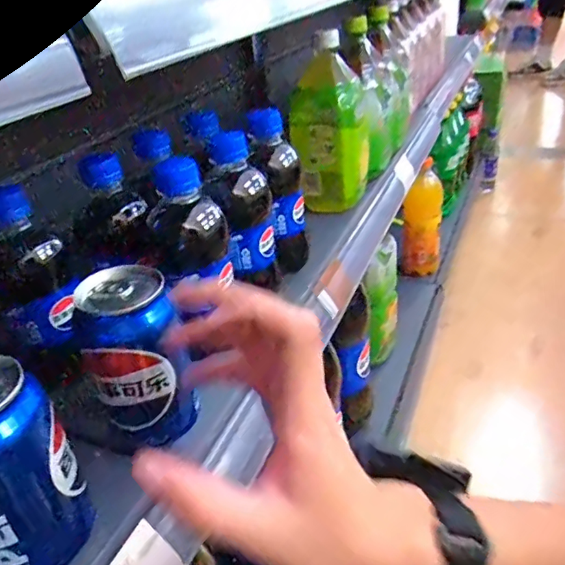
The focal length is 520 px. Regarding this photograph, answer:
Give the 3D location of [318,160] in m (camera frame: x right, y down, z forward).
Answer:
(0.042, -0.143, 0.605)

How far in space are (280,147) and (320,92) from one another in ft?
0.459

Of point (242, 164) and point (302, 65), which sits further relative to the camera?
point (302, 65)

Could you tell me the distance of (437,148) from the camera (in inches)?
57.69

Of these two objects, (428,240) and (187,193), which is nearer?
(187,193)

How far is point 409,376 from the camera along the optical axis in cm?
114.0

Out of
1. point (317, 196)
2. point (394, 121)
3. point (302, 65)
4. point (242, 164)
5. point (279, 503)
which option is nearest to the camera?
point (279, 503)

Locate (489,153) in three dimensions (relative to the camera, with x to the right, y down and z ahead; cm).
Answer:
(77.2, -48.3, 192.3)

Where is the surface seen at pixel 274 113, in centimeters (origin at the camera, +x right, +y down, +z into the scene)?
(-0.8, -15.2, 46.4)

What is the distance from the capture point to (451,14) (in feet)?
7.285

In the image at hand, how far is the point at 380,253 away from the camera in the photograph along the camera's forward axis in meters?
0.853

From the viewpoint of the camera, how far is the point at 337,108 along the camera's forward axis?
1.880 feet

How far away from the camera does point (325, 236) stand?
64.7 cm

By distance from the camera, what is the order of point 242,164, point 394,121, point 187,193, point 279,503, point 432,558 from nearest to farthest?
point 279,503 < point 432,558 < point 187,193 < point 242,164 < point 394,121

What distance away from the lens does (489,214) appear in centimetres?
212.0

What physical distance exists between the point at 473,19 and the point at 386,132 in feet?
6.516

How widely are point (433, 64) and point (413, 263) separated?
44.5cm

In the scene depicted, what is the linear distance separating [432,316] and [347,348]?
1.330 feet

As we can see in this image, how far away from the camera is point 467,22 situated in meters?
2.358

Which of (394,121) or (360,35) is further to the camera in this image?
(394,121)

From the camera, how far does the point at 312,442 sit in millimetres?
219

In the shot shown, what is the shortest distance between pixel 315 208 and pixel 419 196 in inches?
23.29

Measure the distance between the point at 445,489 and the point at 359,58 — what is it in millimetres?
532
